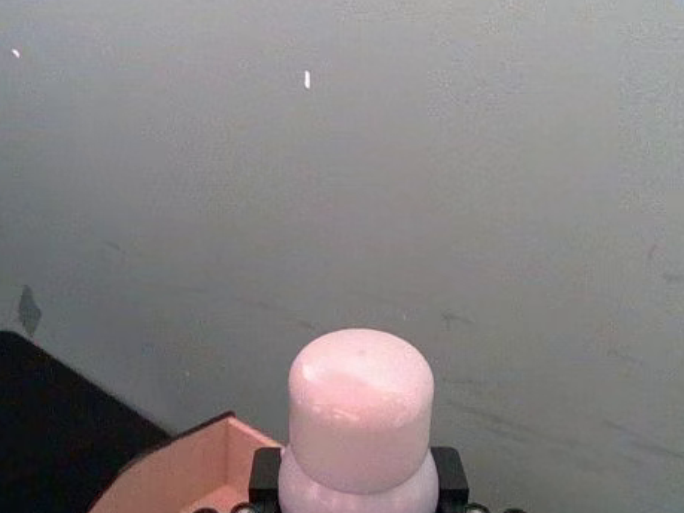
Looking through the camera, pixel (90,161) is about 61.2 centimetres away.
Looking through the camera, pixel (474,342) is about 37.5 centimetres away.
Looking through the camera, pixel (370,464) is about 12.4 centimetres away.
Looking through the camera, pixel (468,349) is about 37.9 centimetres away.
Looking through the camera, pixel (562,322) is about 33.8 centimetres away.
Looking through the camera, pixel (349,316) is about 43.5 centimetres away.
